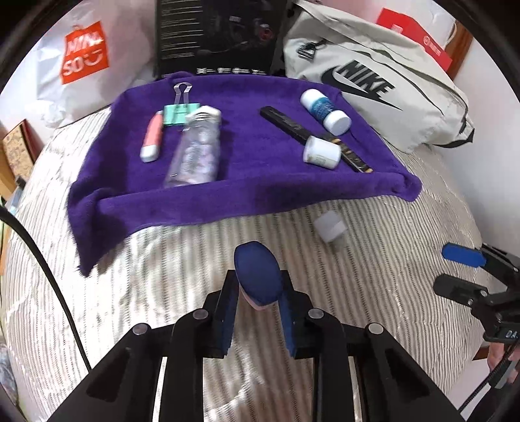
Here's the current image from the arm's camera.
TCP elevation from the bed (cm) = 1.8
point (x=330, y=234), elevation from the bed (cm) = 1.6
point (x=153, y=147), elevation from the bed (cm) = 1.9
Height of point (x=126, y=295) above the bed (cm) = 0.0
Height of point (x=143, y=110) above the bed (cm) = 1.8
